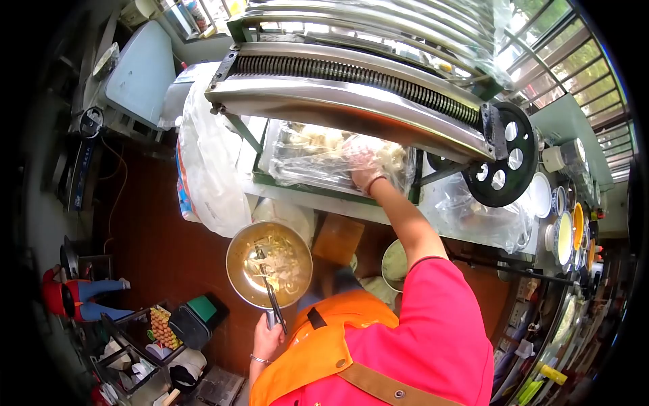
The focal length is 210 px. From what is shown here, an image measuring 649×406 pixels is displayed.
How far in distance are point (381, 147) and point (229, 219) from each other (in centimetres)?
50.5

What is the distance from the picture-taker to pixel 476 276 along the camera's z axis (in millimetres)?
1203

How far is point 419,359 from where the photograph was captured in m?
0.156

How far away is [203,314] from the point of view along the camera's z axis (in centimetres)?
101.5

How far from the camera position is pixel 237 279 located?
472 millimetres

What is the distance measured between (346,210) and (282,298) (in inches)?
13.14

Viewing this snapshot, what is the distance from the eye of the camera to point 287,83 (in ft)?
0.940

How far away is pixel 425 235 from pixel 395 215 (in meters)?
0.097

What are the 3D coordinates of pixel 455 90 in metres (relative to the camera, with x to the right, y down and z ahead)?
(0.260, -0.233, 0.312)

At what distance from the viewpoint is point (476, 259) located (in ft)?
3.618

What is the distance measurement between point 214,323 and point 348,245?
1280 mm

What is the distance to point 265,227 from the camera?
51.3 centimetres

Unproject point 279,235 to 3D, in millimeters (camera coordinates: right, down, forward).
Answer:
(-122, 78, 529)

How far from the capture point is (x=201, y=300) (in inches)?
42.60

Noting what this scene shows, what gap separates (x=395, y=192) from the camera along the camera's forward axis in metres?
0.510

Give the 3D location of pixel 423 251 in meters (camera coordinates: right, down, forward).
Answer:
(0.187, 0.089, 0.365)
